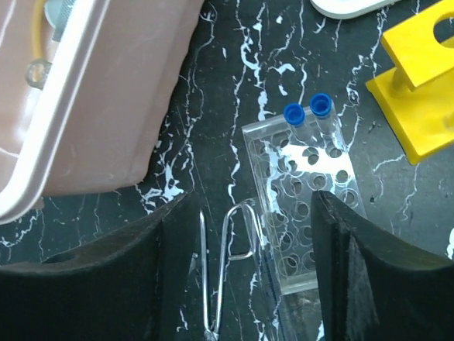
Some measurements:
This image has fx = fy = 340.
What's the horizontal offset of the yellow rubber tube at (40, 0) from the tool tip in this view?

223 millimeters left.

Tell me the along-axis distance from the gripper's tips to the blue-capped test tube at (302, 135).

Approx. 119 millimeters.

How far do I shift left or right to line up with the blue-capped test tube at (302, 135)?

37 millimeters right.

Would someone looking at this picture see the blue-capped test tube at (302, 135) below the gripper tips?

No.

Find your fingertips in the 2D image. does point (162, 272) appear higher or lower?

Lower.

